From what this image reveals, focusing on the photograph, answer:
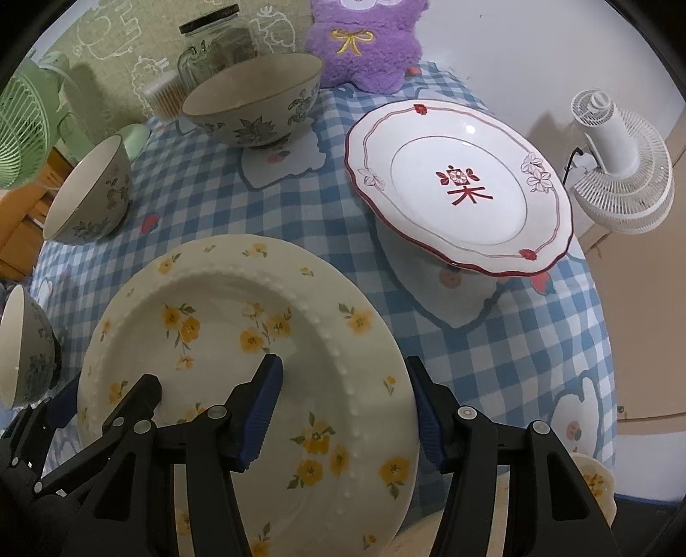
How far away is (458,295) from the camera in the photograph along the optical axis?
0.151 m

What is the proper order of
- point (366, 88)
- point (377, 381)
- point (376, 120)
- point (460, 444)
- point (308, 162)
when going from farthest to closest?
point (366, 88) → point (308, 162) → point (376, 120) → point (377, 381) → point (460, 444)

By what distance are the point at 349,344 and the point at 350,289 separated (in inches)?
0.96

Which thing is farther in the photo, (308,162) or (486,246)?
(308,162)

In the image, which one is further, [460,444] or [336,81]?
[336,81]

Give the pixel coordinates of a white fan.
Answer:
(622,167)

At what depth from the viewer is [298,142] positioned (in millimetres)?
210

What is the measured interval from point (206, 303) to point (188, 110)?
16.4cm

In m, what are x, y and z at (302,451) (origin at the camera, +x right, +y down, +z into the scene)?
(-0.017, 0.072, 0.105)

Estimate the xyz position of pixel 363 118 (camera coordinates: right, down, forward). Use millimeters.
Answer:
(17, -135, 170)

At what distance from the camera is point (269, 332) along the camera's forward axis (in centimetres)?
12.8

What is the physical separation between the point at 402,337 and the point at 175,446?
0.404ft

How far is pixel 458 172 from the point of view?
18.0 centimetres

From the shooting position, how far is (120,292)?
12.7 centimetres

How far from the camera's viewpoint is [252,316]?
0.428ft

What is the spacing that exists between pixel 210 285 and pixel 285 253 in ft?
0.147

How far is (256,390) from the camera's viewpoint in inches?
3.42

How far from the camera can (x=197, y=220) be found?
186 mm
